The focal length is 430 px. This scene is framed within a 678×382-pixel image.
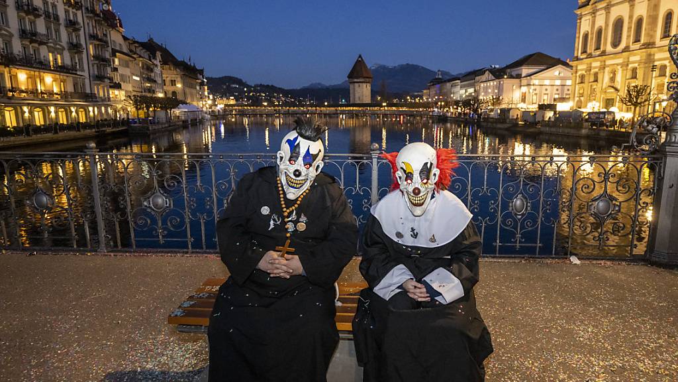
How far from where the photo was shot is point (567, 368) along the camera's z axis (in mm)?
3320

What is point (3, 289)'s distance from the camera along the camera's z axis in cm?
471

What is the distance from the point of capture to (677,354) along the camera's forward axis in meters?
3.45

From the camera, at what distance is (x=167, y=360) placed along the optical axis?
11.4 feet

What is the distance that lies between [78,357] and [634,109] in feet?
152

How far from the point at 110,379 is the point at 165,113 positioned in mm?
64654

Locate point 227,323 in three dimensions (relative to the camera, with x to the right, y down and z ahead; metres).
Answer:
(-0.72, 0.86, 2.79)

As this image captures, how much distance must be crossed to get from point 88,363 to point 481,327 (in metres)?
2.99

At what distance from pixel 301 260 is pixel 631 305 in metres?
3.47

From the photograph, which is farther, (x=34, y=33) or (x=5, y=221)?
(x=34, y=33)

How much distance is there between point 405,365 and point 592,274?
137 inches

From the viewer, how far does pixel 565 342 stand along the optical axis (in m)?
3.65

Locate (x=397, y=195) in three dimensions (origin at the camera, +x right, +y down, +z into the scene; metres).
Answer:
(0.41, 0.03, 3.00)

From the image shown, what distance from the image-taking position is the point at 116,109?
60219 millimetres

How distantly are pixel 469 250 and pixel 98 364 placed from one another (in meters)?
2.97

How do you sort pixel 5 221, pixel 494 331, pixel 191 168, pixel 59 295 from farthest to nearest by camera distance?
pixel 191 168 → pixel 5 221 → pixel 59 295 → pixel 494 331

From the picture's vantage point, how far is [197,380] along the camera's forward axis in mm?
3150

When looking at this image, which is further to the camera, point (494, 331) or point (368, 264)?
point (494, 331)

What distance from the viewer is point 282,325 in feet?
9.05

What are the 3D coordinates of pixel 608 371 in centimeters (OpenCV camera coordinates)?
(203, 136, 327)

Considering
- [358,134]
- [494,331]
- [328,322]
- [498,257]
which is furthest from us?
[358,134]

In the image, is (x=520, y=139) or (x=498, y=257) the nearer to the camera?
(x=498, y=257)

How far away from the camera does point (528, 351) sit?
11.6ft
